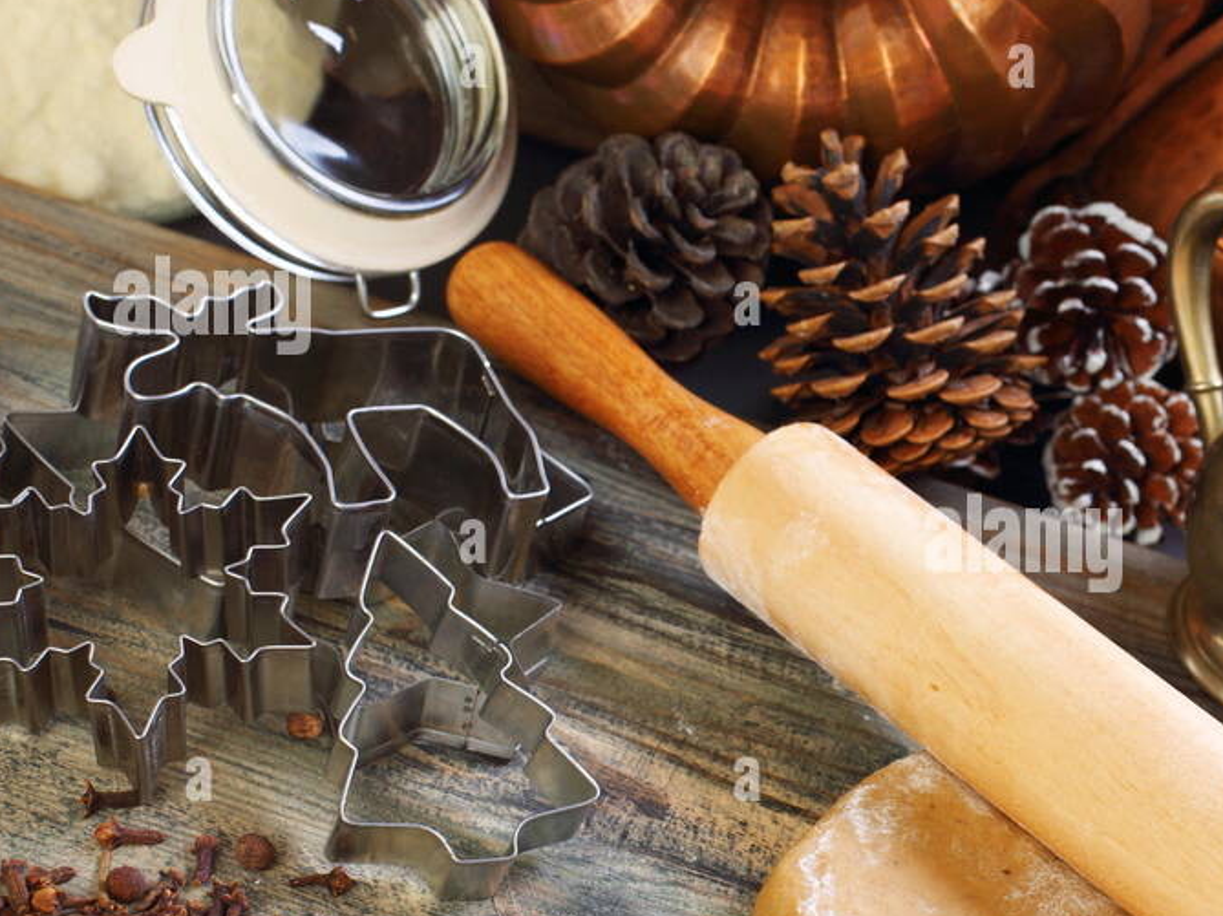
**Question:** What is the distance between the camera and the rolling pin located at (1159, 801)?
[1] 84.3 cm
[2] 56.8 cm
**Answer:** [2]

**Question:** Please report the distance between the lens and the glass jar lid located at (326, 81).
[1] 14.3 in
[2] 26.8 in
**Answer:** [2]

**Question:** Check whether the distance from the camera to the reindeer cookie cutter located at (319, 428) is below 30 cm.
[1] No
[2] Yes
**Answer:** [1]

